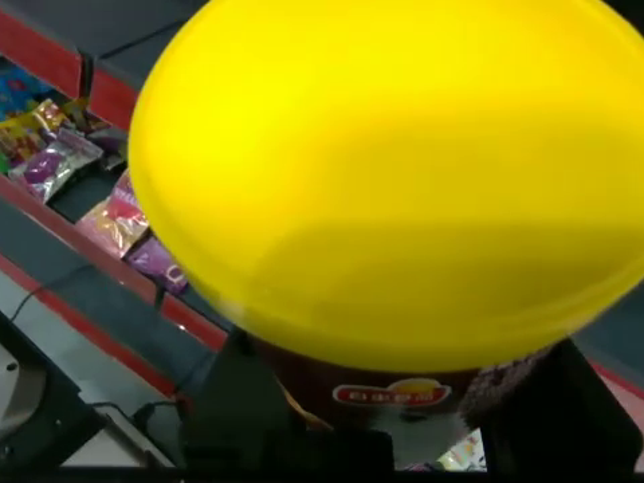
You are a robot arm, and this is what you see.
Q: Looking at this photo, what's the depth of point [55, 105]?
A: approximately 92.1 cm
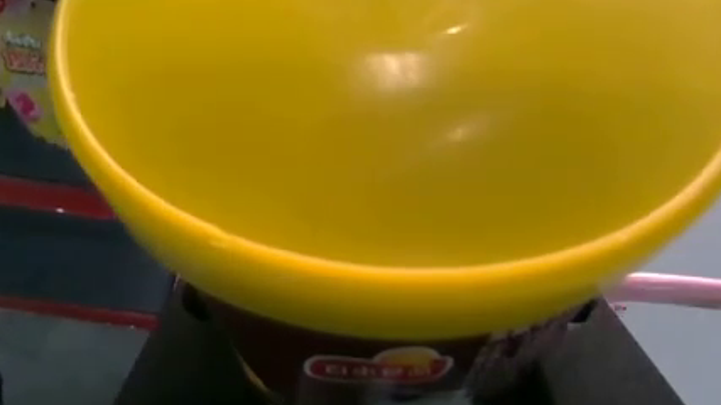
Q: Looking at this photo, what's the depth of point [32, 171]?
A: approximately 69.3 cm
